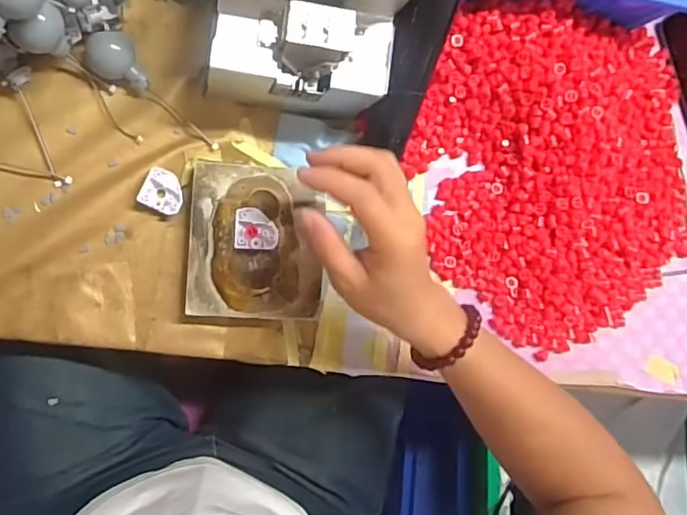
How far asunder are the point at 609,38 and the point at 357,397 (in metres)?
0.39

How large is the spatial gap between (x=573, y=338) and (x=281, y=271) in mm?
266

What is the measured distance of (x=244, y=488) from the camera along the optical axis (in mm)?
494

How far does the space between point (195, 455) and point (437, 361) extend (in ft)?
0.85

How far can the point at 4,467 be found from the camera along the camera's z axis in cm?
46.9

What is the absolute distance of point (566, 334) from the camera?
519 mm

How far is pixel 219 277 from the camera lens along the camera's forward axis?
410 millimetres

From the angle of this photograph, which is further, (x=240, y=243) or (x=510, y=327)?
(x=510, y=327)

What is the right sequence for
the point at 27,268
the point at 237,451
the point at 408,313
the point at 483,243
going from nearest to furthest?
the point at 408,313 → the point at 27,268 → the point at 483,243 → the point at 237,451

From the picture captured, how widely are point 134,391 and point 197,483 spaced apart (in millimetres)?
110

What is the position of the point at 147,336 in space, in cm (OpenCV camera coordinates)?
(-15.5, 6.3, 42.9)

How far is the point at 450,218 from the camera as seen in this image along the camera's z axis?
1.596 ft

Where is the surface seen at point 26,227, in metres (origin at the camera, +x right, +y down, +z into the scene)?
(-0.241, -0.022, 0.397)

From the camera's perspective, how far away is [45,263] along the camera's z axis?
40.3cm

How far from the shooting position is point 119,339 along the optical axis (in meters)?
0.42

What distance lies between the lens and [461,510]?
87.3 cm

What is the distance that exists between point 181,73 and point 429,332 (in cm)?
26.9

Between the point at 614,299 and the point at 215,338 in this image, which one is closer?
the point at 215,338

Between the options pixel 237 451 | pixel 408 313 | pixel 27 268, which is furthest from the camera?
pixel 237 451

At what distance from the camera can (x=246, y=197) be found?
41.3 centimetres

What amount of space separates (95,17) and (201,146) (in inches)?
4.72

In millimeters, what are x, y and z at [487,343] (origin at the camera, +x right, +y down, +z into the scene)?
(99, 60, 424)

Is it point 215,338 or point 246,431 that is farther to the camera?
point 246,431
